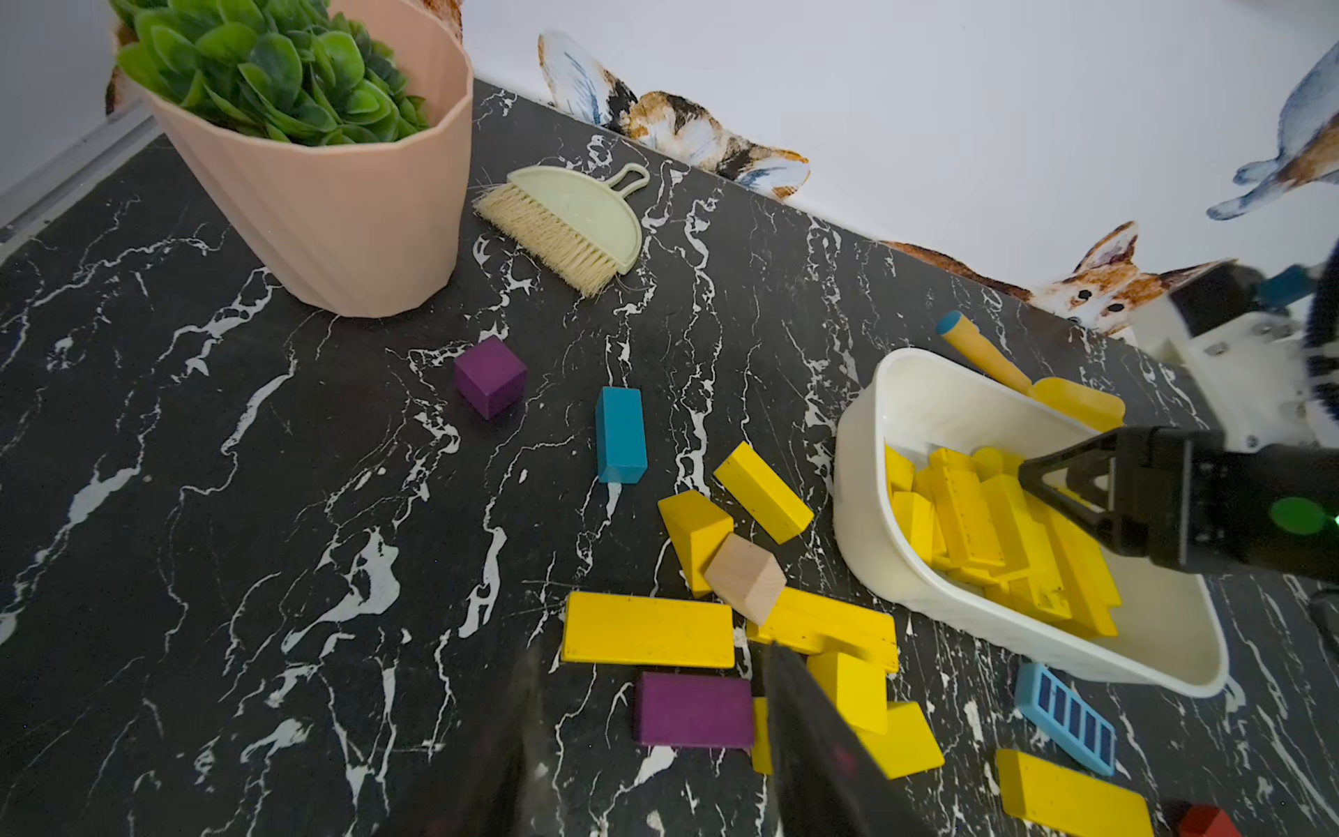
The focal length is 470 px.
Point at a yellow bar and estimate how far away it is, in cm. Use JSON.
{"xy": [621, 629], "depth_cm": 23.8}
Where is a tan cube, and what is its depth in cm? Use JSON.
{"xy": [746, 577], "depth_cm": 24.7}
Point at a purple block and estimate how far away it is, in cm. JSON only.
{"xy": [694, 710], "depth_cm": 23.0}
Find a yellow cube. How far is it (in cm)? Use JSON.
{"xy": [853, 681], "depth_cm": 24.3}
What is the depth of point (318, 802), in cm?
18.9
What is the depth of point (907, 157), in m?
0.472
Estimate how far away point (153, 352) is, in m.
0.249
